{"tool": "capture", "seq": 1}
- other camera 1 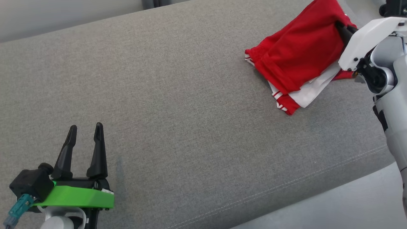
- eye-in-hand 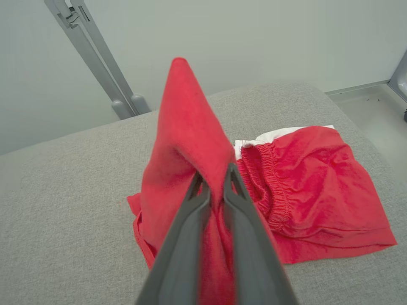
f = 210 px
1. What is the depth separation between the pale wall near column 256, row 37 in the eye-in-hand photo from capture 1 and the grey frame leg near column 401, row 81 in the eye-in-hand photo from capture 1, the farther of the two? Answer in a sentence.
The grey frame leg near column 401, row 81 in the eye-in-hand photo from capture 1 sits deeper in the scene than the pale wall near column 256, row 37 in the eye-in-hand photo from capture 1, by 14.3 cm.
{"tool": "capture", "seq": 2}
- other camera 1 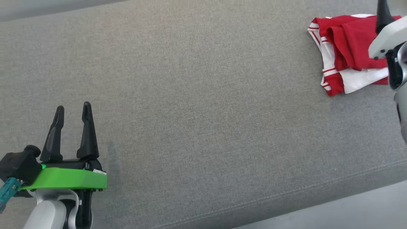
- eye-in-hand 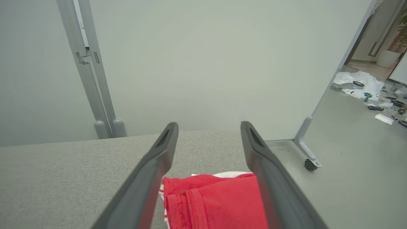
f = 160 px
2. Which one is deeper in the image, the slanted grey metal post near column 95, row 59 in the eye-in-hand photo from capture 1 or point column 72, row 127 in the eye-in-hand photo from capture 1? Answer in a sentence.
For point column 72, row 127 in the eye-in-hand photo from capture 1 versus the slanted grey metal post near column 95, row 59 in the eye-in-hand photo from capture 1, the deeper object is point column 72, row 127 in the eye-in-hand photo from capture 1.
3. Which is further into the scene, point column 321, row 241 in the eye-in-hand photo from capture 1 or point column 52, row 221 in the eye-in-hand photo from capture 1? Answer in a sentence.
Between point column 321, row 241 in the eye-in-hand photo from capture 1 and point column 52, row 221 in the eye-in-hand photo from capture 1, the object deeper in the scene is point column 52, row 221 in the eye-in-hand photo from capture 1.
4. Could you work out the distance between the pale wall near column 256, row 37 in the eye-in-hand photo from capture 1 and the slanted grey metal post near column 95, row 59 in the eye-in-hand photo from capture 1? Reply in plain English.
Straight-line distance, the pale wall near column 256, row 37 in the eye-in-hand photo from capture 1 to the slanted grey metal post near column 95, row 59 in the eye-in-hand photo from capture 1: 45.0 cm.
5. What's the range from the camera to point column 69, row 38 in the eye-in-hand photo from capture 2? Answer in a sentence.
Point column 69, row 38 in the eye-in-hand photo from capture 2 lies at roughly 45.4 cm from the camera.
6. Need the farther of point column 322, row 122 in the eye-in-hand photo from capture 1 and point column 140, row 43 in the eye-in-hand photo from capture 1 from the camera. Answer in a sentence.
Given point column 322, row 122 in the eye-in-hand photo from capture 1 and point column 140, row 43 in the eye-in-hand photo from capture 1, the farther one from the lens is point column 140, row 43 in the eye-in-hand photo from capture 1.
